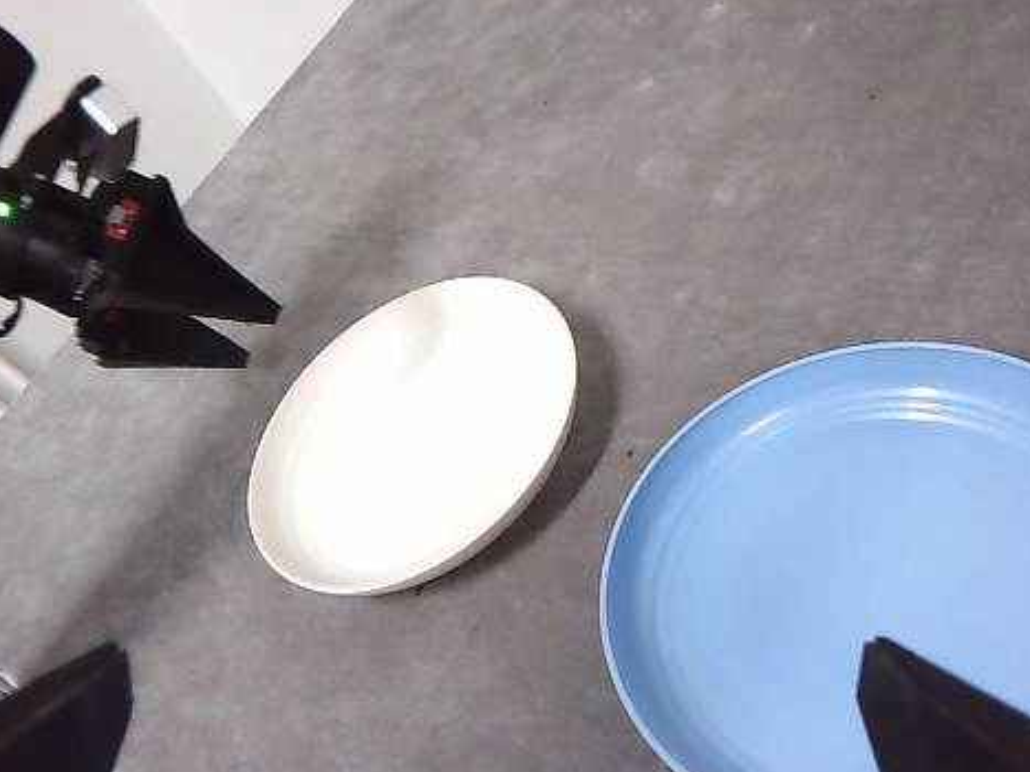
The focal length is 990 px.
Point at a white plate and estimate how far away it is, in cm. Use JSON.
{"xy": [420, 431], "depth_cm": 53.5}
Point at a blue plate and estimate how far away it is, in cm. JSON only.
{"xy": [945, 501], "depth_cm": 37.7}
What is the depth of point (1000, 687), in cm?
33.6
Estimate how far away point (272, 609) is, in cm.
52.8
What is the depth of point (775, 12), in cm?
61.5
